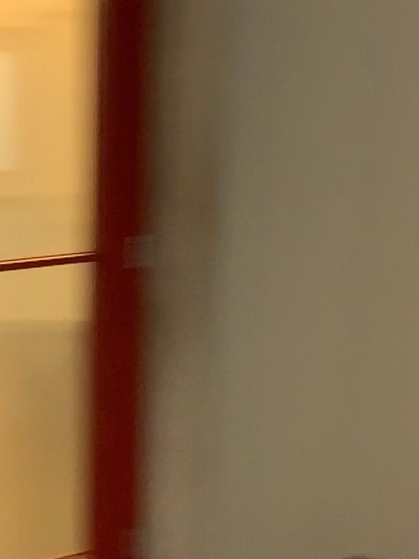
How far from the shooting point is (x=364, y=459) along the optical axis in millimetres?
3523

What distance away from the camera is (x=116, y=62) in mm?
2985

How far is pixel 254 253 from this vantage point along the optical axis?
329cm

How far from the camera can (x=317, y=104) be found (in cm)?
338

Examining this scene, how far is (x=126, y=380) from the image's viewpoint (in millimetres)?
3131

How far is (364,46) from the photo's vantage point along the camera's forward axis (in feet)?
11.0

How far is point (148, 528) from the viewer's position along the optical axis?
10.3 feet

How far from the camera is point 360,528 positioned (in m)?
3.57
